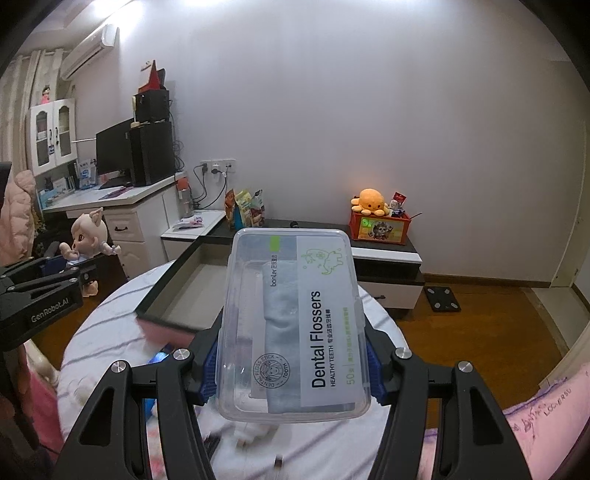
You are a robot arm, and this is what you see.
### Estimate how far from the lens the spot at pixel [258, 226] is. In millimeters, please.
1268 mm

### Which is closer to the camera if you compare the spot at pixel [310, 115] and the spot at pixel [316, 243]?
the spot at pixel [316, 243]

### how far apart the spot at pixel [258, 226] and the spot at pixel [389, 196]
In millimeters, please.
815 mm

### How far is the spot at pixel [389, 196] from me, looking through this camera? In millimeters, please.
1275 mm

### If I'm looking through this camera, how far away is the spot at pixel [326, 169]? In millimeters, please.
1257 mm

